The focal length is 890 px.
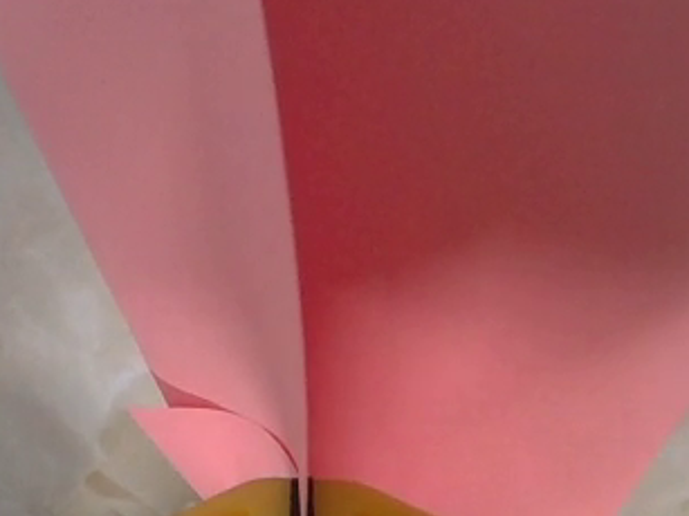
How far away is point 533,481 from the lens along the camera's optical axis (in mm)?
123

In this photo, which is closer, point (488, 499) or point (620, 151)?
point (620, 151)

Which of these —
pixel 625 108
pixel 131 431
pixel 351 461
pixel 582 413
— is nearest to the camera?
pixel 625 108

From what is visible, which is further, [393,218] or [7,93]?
[7,93]

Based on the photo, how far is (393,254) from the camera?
11.5 cm

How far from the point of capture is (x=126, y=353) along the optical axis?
161 mm

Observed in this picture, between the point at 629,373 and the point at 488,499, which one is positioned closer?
the point at 629,373

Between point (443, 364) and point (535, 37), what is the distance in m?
0.046

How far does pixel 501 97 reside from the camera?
97mm

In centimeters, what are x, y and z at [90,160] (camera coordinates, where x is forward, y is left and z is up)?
(13.9, 4.1, 1.6)

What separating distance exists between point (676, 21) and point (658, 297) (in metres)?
0.031

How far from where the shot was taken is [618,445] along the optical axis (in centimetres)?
11.4

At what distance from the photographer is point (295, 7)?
0.104 metres

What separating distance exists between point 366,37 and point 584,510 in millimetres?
70

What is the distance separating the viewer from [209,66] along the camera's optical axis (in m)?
0.116

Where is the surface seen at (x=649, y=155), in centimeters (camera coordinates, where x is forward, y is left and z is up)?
(9.3, -3.2, 1.1)

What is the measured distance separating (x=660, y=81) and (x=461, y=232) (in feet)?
0.098

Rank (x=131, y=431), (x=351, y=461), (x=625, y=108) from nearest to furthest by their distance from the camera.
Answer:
(x=625, y=108) < (x=351, y=461) < (x=131, y=431)

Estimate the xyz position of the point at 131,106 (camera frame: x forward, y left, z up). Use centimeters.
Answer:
(12.8, 3.2, 2.2)

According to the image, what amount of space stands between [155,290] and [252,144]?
0.040m

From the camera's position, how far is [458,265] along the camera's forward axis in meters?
0.111

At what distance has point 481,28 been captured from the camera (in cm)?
9.5

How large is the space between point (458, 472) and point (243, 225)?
4.6 centimetres
